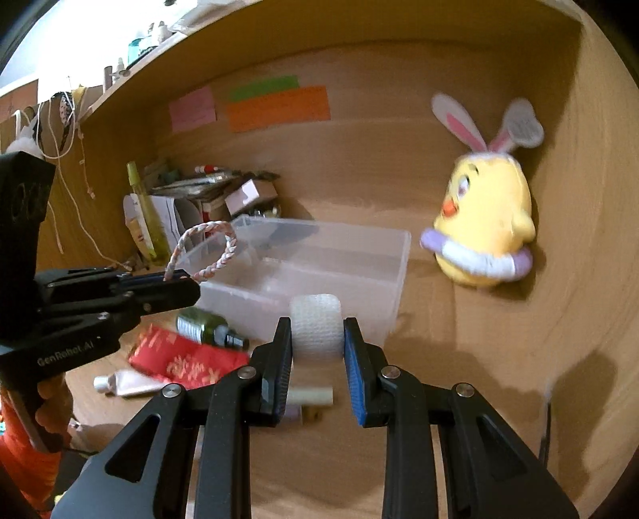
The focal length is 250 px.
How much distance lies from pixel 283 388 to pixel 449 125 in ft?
1.26

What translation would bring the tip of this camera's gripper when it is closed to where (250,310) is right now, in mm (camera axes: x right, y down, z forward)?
(-63, 7, 100)

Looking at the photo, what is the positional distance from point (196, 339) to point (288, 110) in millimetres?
385

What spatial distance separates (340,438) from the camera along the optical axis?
16.2 centimetres

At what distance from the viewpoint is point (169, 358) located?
206mm

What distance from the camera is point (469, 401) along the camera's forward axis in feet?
0.19

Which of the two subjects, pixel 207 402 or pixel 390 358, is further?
pixel 390 358

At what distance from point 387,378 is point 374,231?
249mm

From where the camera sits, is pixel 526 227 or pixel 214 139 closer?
pixel 526 227

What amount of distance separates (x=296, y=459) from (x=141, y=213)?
46.0 cm

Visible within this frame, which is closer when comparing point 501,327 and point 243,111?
point 501,327

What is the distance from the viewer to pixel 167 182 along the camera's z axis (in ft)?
1.62

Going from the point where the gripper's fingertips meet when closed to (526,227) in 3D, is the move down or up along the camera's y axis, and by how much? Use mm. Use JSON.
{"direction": "up", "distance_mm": 71}

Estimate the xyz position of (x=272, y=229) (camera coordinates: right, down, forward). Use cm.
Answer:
(-6.4, -5.3, 36.5)

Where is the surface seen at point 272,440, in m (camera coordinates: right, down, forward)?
(-0.035, 0.145, 0.164)

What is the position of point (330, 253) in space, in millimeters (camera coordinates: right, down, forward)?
(22, -16, 350)

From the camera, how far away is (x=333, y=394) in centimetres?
20.0

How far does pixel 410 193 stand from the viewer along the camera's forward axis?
0.38 meters

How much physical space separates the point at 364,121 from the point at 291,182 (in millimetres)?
178

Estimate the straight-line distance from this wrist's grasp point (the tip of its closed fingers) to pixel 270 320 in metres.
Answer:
0.11

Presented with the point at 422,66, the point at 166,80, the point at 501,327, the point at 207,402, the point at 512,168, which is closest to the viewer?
the point at 207,402

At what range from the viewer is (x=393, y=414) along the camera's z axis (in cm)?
6.1

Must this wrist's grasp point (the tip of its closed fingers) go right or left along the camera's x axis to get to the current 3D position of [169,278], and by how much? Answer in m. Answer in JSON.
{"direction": "left", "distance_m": 0.098}

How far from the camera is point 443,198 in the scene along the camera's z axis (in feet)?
1.20

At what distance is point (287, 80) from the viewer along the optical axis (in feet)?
1.11

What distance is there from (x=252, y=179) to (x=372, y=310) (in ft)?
0.95

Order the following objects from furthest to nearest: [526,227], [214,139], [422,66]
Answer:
[214,139] > [422,66] > [526,227]
